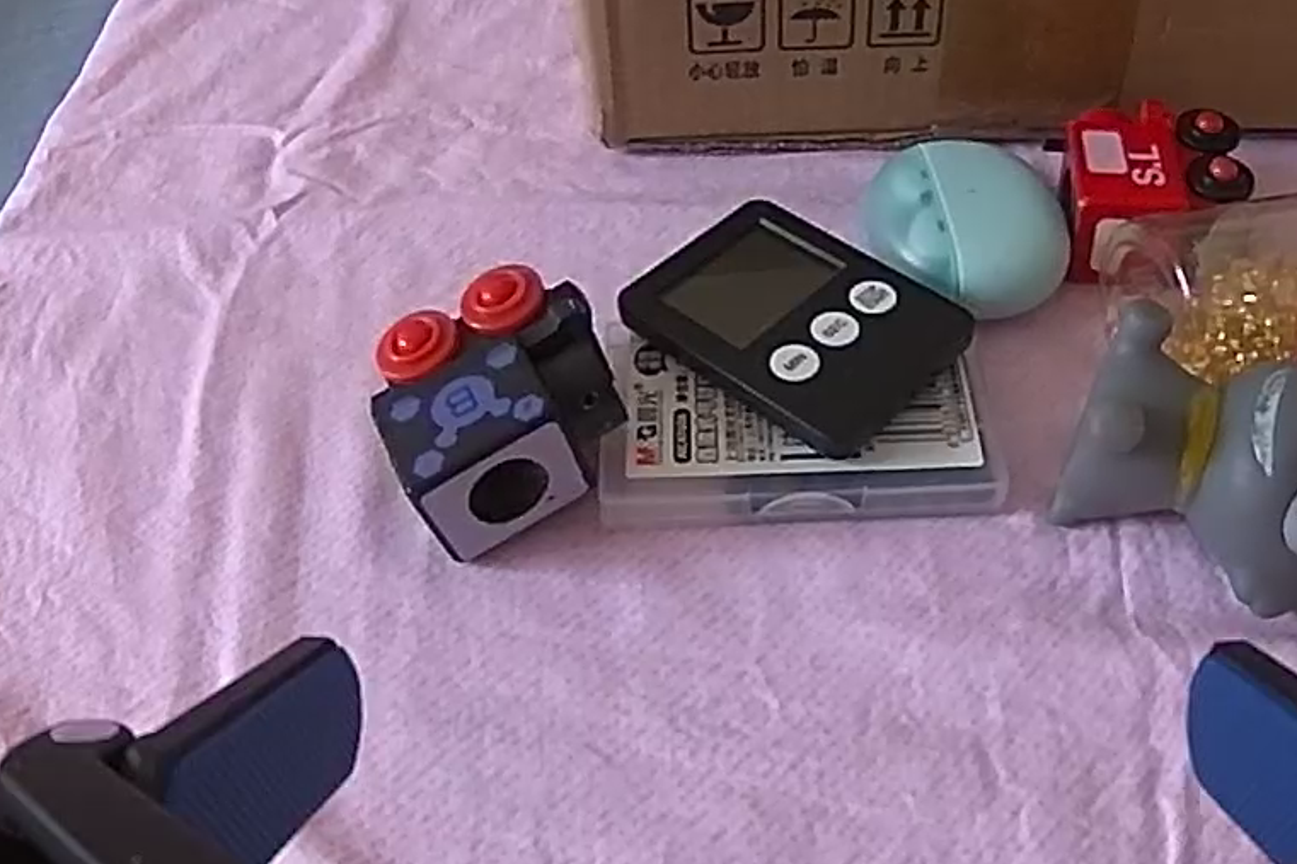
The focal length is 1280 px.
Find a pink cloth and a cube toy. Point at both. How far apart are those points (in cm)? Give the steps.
Pink cloth: at (682, 764), depth ≈ 23.0 cm
Cube toy: at (501, 401), depth ≈ 25.0 cm
Offset in the image plane ≈ 7.7 cm
Depth offset = 25.0 - 23.0 = 2.0 cm
Total distance = √(offset in the image plane² + depth offset²) = √(7.7² + 2.0²) = 8.0 cm
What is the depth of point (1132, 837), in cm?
21.9
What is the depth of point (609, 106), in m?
0.34
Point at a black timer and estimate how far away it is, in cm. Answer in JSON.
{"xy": [805, 324], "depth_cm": 28.3}
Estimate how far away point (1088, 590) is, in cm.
26.0
